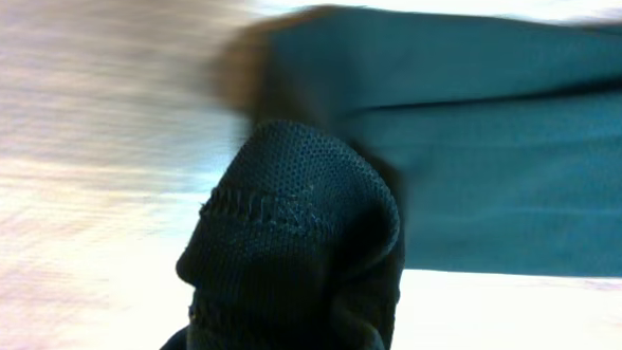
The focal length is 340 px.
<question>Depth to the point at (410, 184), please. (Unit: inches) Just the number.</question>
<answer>7.7</answer>
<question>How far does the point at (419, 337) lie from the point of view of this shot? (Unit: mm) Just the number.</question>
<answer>282</answer>
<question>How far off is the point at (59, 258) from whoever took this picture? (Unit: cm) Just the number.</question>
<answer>20.9</answer>
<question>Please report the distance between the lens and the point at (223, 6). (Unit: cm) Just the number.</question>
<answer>14.5</answer>
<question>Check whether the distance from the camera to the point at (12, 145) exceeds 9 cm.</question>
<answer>Yes.</answer>
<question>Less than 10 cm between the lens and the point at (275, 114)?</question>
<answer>No.</answer>
